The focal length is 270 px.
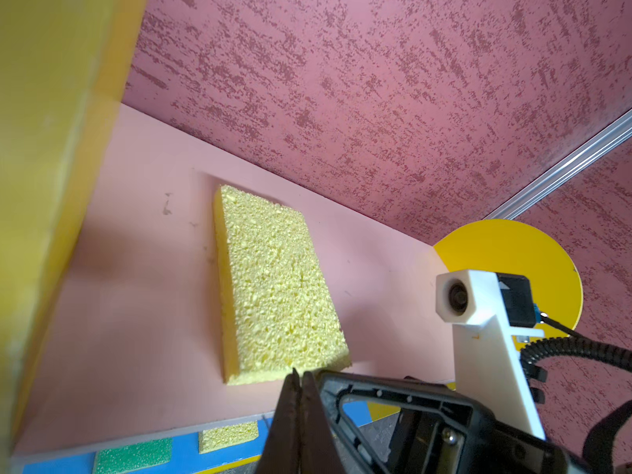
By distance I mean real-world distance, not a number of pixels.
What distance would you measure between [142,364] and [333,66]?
35.6 cm

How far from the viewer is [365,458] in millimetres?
133

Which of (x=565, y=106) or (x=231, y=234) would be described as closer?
(x=231, y=234)

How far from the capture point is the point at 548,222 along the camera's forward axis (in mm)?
693

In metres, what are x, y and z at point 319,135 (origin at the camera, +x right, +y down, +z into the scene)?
(0.004, -0.145, 0.408)

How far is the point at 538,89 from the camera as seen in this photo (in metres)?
0.472

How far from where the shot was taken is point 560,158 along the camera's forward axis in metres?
0.664

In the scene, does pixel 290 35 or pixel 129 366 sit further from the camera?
pixel 290 35

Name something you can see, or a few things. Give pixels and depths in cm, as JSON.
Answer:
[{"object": "yellow sponge", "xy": [275, 287], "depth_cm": 15.8}]

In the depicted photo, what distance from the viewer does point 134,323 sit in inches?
4.41

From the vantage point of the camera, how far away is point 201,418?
0.109m

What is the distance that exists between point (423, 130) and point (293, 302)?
41.1 cm

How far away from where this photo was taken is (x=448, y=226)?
0.743 metres

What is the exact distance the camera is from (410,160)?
50.6cm

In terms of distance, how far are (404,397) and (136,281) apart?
147 millimetres

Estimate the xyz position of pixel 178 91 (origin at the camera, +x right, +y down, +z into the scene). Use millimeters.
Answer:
(-167, -164, 310)

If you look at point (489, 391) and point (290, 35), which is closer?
point (489, 391)

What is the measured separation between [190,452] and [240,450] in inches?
2.57
